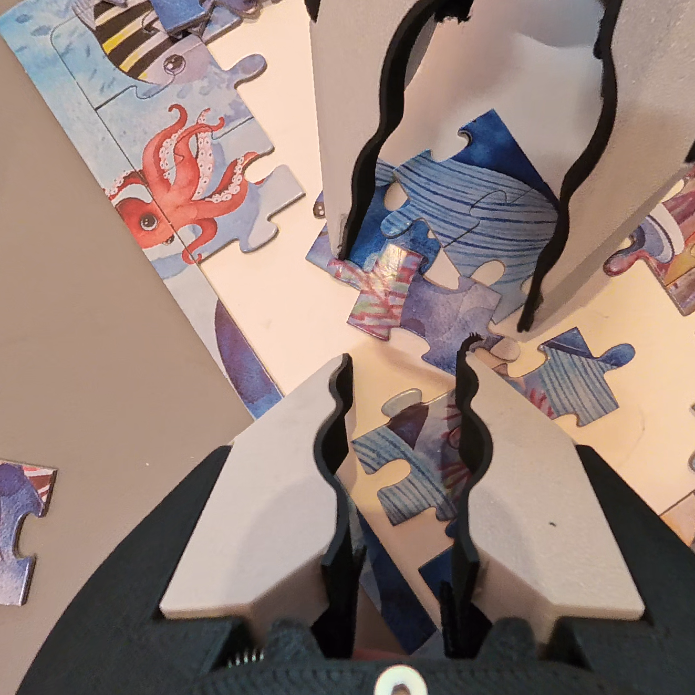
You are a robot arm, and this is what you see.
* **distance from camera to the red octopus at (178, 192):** 17.5 cm
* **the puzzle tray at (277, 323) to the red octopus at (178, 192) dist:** 6.0 cm
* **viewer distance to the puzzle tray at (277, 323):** 16.3 cm
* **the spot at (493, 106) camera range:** 16.8 cm
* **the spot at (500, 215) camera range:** 16.0 cm
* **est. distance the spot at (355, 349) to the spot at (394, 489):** 5.3 cm
